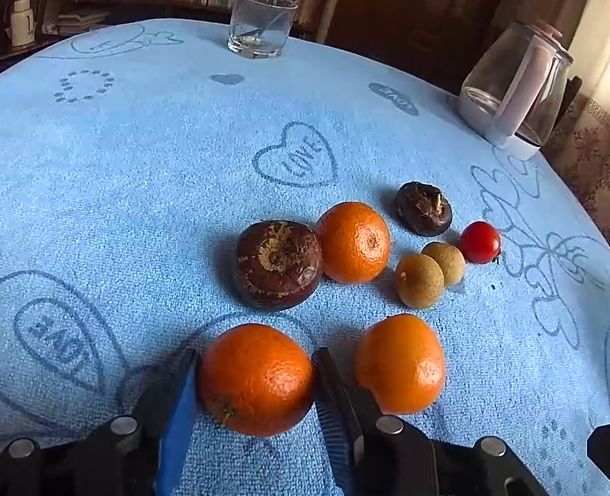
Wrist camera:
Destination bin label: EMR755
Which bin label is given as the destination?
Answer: The destination bin label is EMR755.
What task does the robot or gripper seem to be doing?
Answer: It seems to be picking up a piece of fruit from a table.
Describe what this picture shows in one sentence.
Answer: A gripper closes around one of several fruits on a table with a blue patterned cloth, with a drinking glass and a clear pitcher farther back.
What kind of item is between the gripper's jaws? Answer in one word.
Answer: Orange
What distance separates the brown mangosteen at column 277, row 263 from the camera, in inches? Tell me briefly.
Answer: The z-distance from the camera to the brown mangosteen at column 277, row 263 is 5.7 inches.
